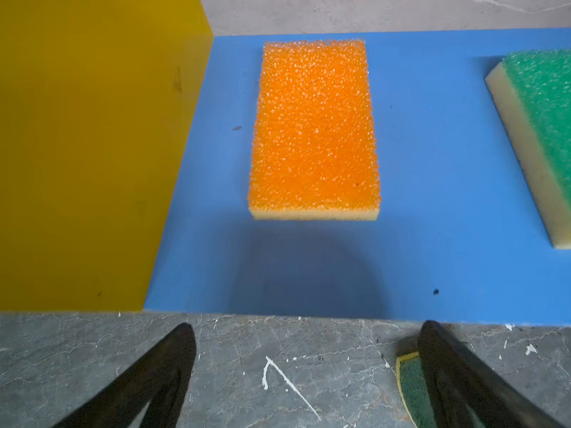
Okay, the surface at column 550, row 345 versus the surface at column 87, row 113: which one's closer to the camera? the surface at column 87, row 113
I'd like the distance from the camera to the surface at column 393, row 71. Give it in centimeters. ~16.6 centimetres
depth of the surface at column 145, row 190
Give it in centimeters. ~13.2 centimetres
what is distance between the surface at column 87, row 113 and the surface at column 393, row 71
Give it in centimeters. ~18.0 centimetres
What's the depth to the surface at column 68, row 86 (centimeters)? ~9.3 centimetres
